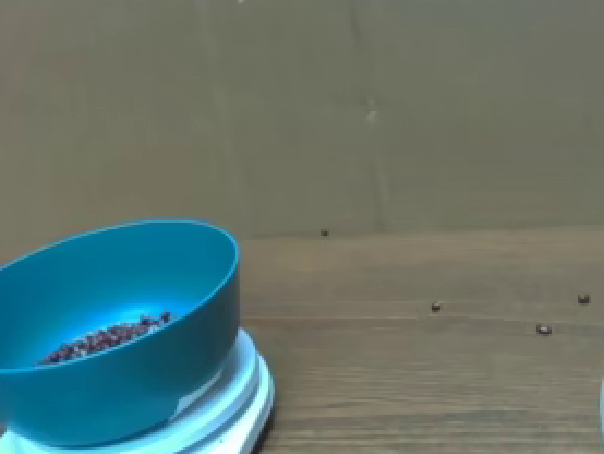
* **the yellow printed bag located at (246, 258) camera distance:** no yellow printed bag in view
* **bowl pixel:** (68, 391)
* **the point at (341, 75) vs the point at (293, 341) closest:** the point at (293, 341)
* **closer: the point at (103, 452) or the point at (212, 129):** the point at (103, 452)
